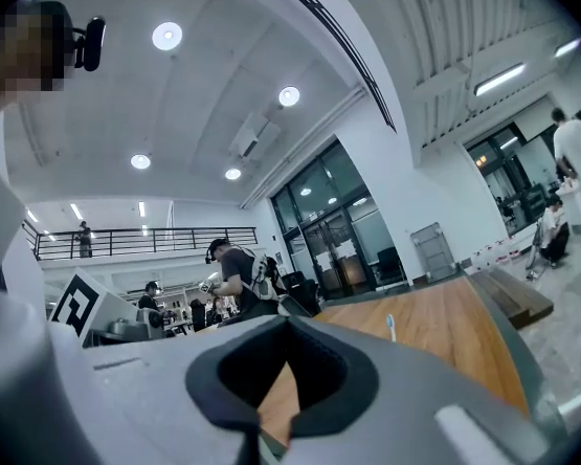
[INFO] distance from camera to point <146, 218>: 579 centimeters
[INFO] distance point <411, 226> to point <146, 218>: 977 centimeters
[INFO] depth at point <424, 316>: 47 centimeters
